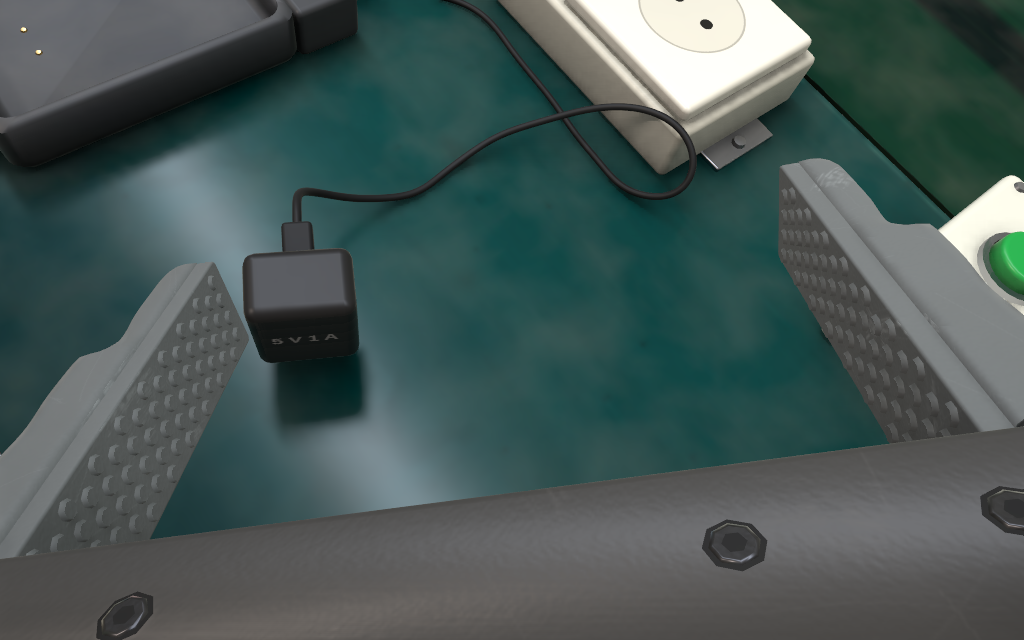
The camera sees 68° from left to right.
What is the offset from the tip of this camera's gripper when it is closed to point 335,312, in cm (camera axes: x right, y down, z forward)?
(-5.1, 1.0, 8.2)

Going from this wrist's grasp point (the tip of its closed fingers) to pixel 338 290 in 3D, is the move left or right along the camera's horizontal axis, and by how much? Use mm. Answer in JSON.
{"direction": "left", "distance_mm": 51}

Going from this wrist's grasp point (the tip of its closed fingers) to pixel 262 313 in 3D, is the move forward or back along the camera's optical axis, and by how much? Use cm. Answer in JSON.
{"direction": "forward", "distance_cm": 7.7}

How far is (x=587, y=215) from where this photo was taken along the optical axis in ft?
1.094

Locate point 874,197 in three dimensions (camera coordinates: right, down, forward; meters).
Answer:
(0.174, -0.059, 0.364)

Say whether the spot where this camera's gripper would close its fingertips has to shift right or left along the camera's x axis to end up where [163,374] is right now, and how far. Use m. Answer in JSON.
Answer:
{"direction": "left", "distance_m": 0.056}

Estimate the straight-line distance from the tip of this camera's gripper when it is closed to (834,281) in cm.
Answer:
6.4

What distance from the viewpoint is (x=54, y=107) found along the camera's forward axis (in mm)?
285

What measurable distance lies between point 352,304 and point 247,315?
0.102 feet

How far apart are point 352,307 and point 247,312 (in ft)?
0.102

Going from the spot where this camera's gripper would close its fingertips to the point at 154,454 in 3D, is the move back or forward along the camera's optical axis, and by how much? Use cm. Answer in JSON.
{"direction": "back", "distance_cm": 3.0}

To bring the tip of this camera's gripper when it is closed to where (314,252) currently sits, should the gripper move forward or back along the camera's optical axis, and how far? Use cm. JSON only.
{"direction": "forward", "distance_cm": 8.8}

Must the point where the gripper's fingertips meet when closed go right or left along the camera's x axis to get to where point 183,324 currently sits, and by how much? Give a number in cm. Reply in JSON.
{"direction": "left", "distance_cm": 5.6}

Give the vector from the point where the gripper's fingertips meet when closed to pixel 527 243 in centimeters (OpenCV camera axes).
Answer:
(1.0, -2.0, 17.0)

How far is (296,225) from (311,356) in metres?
0.045

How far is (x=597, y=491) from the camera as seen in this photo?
6.5 centimetres

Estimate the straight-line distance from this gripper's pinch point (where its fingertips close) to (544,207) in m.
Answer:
0.184

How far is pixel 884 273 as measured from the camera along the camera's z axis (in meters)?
0.106

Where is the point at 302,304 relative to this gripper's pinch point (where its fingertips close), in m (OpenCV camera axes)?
(-0.061, 0.008, 0.079)

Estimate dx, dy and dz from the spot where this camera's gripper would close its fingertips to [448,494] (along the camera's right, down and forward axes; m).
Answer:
(-0.020, 0.075, 0.120)
